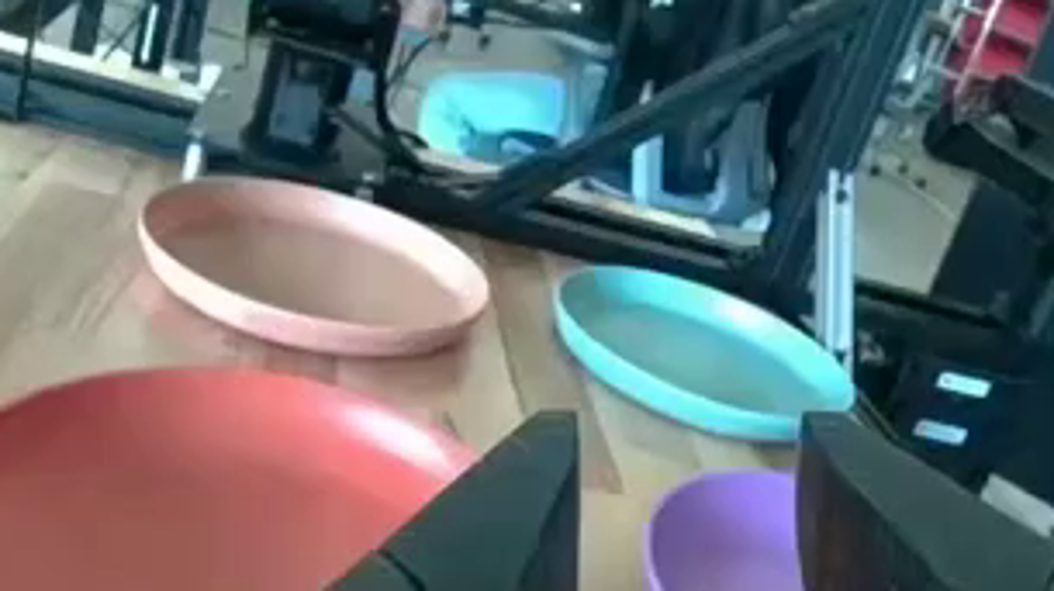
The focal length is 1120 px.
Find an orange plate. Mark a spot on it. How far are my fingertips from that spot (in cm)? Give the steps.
Where the fingertips would meet: at (705, 464), depth ≈ 11.0 cm
Orange plate: at (312, 271), depth ≈ 62.6 cm
Forward = object depth - fingertip depth = 62.6 - 11.0 = 51.6 cm
Right of the fingertips ≈ -17.1 cm
Down from the fingertips ≈ -1.7 cm
Straight-line distance = √(forward² + right² + down²) = √(51.6² + (-17.1)² + (-1.7)²) = 54.4 cm
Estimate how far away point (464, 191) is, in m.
0.785
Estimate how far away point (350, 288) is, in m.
0.621
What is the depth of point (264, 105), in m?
0.722
